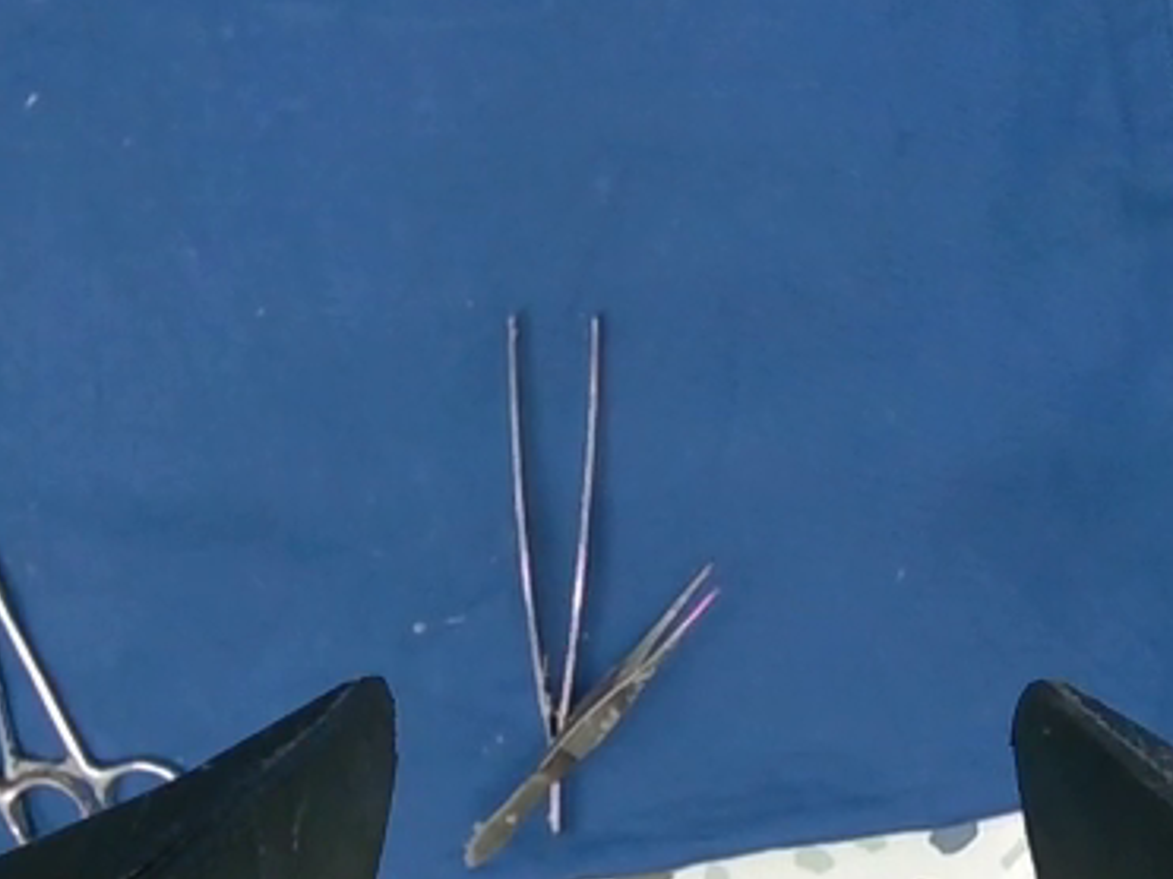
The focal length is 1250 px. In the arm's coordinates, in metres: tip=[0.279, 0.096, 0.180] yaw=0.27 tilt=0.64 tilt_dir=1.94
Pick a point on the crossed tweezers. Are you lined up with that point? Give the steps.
Crossed tweezers: at (586, 731)
Where the gripper would land, going straight down: (756, 475)
Offset right in the image ≈ -0.043 m
Offset up in the image ≈ -0.067 m
Image right, in the arm's axes = (cos(yaw), sin(yaw)) = (cos(0.27), sin(0.27)) = (0.964, 0.267)
Image up, in the arm's axes = (-sin(yaw), cos(yaw)) = (-0.267, 0.964)
Move = offset right * image right + offset up * image up = -0.043 * (0.964, 0.267) + (-0.067) * (-0.267, 0.964) = (-0.024, -0.076) m
Goal = tip + move = (0.279, 0.096) + (-0.024, -0.076) = (0.255, 0.020) m
Distance to move = sqrt((-0.024)^2 + (-0.076)^2) = 0.080 m
Lined up (within 0.02 m)? 0.080 >= 0.02, so no
